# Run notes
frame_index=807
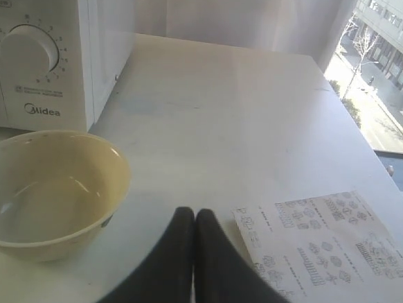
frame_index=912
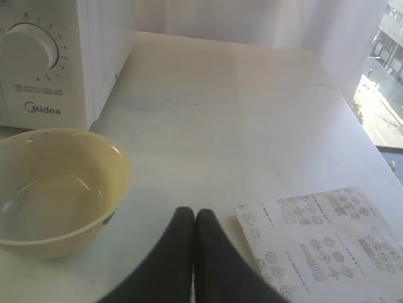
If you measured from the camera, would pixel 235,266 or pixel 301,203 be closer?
Pixel 235,266.

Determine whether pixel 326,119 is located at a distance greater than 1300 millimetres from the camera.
No.

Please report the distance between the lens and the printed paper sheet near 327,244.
Approximately 320 millimetres.

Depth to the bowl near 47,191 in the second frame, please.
Approximately 323 millimetres.

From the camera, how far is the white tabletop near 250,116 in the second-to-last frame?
Approximately 515 millimetres.

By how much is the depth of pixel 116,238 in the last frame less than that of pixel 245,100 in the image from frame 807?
243 millimetres.

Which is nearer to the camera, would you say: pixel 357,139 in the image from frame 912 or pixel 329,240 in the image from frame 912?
Pixel 329,240 in the image from frame 912.

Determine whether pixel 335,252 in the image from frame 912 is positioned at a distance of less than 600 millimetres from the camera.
Yes.

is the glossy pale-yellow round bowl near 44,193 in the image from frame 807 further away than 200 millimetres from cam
Yes.

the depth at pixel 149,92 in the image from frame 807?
Approximately 533 millimetres.

